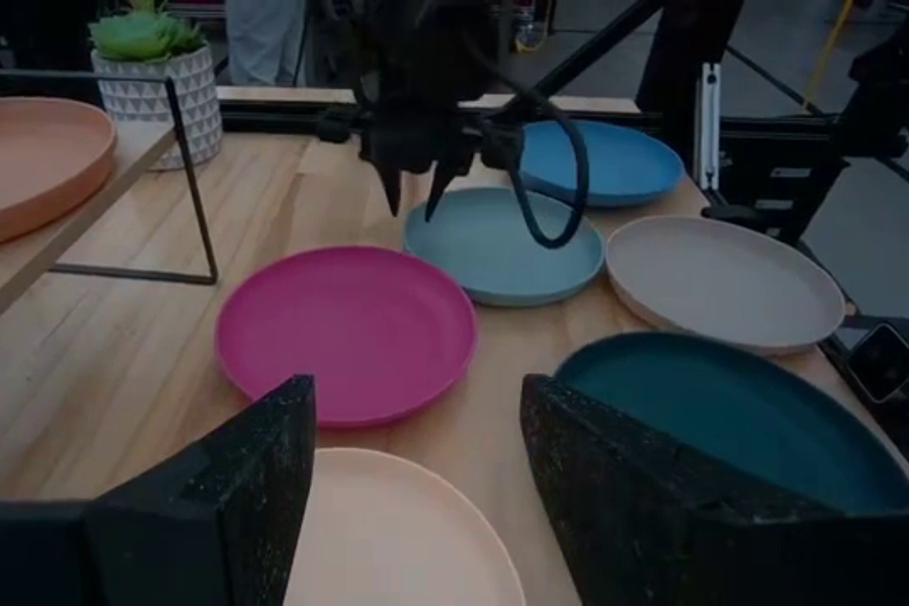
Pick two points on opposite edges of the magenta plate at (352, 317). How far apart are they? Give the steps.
Physical size ~ 19.0 cm
Edges: (216, 336), (475, 336)
Size in the image = 475 - 216 = 259 px
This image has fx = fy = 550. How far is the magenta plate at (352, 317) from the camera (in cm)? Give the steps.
Depth = focal length * physical size / size in the image = 550 * 19.0 / 259 = 40.3 cm
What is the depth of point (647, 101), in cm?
78.3
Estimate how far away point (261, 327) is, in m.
0.43
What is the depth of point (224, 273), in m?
0.50
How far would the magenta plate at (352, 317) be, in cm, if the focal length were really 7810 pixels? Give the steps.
Depth = focal length * physical size / size in the image = 7810 * 19.0 / 259 = 572.9 cm
